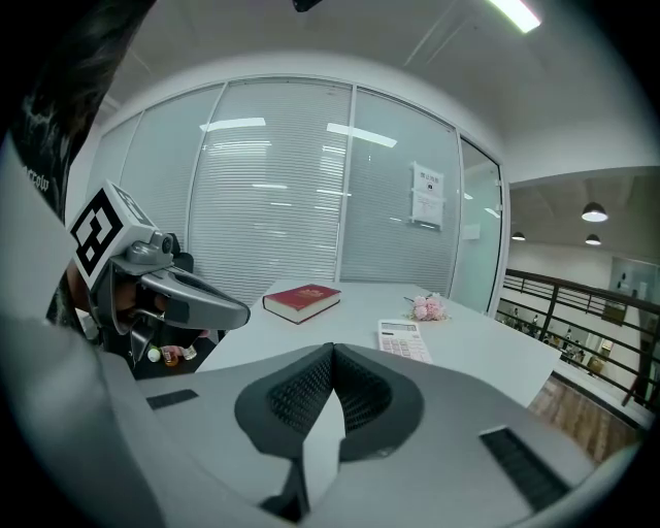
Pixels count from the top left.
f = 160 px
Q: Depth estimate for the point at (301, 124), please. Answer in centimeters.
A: Around 91.2 cm.
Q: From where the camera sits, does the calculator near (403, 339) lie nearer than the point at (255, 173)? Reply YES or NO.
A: YES
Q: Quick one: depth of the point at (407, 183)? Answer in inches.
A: Roughly 43.1 in from the viewpoint.
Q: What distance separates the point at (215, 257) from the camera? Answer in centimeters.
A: 95.7 cm or so.
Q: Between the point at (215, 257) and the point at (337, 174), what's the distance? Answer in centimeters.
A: Best guess: 105.4 cm.
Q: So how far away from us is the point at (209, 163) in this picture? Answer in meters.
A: 0.848 m, roughly.
